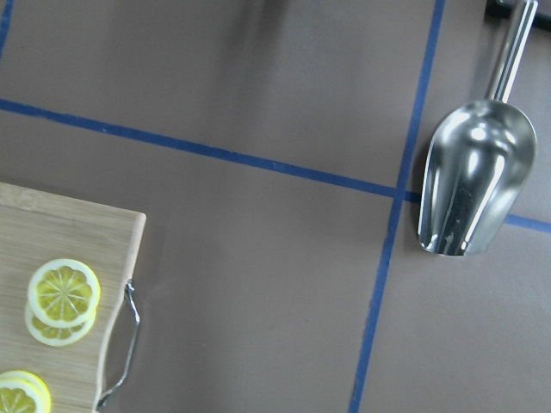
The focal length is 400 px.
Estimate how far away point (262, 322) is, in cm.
38.0
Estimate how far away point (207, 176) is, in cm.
38.0
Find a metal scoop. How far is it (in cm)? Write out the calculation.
Pixel: (483, 145)
Edges: (453, 112), (535, 152)
Size in the image = sqrt((535 - 453)^2 + (152 - 112)^2) = 91 px
Real size: about 8.4 cm
Distance = focal length * real size / size in the image = 400 * 8.4 / 91 = 36.9 cm
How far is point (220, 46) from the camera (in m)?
0.39
